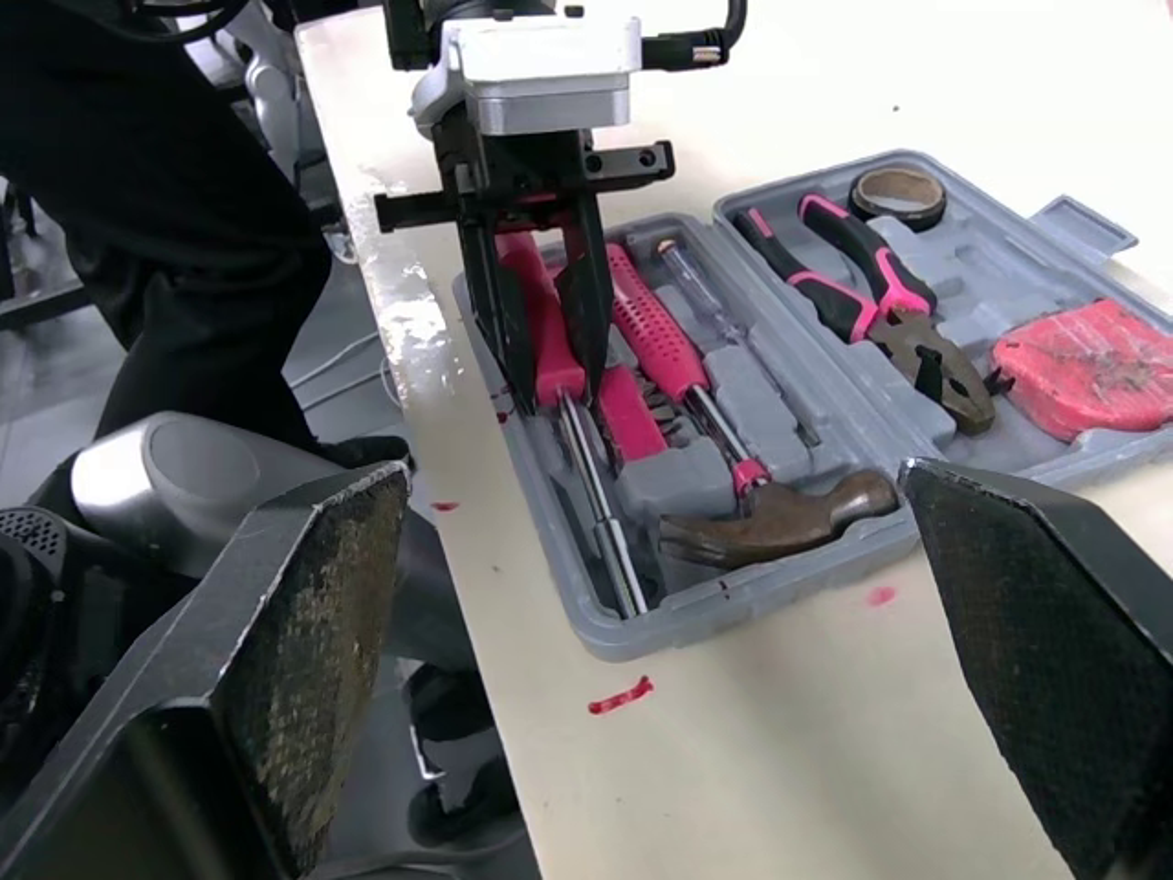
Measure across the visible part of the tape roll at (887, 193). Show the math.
Actual size ≈ 4.3 cm
Edges: (851, 185), (944, 206)
Apparent size = √((944 − 851)² + (206 − 185)²) = 95 px
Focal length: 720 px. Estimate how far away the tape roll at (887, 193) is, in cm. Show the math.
Depth = focal length × actual size ÷ apparent size = 720 × 4.3 ÷ 95 = 32.6 cm
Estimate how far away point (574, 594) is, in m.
0.215
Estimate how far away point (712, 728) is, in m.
0.203
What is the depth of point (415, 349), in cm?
32.9
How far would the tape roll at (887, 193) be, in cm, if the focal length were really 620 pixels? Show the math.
Depth = focal length × actual size ÷ apparent size = 620 × 4.3 ÷ 95 = 28.1 cm
